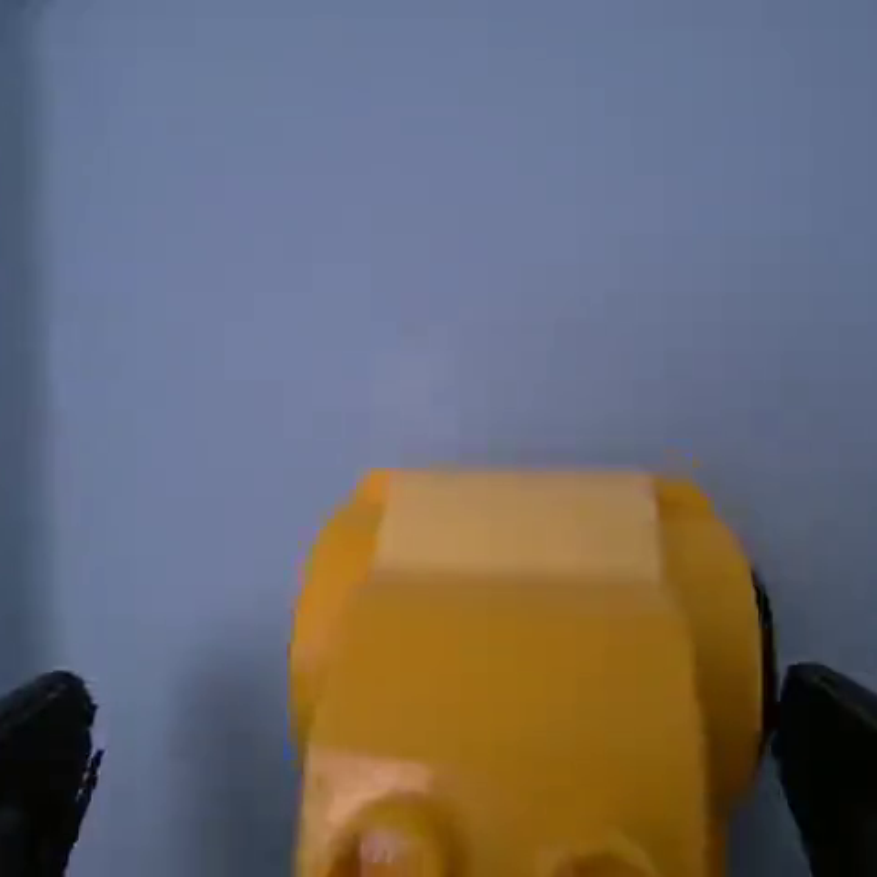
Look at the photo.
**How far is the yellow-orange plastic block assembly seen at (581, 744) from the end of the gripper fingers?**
Approximately 3.2cm.

